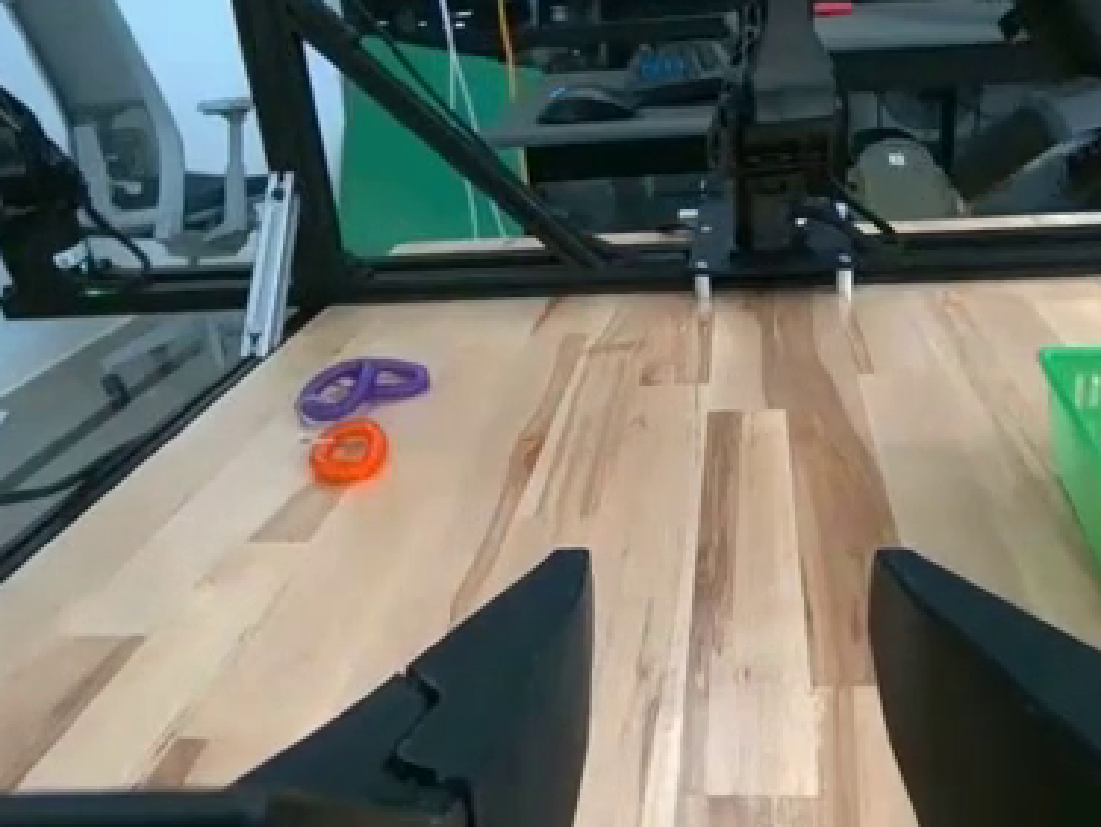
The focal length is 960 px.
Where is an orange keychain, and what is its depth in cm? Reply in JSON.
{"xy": [348, 448], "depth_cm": 52.5}
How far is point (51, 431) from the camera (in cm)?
232.5
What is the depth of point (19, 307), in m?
0.81
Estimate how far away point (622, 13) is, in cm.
329.0
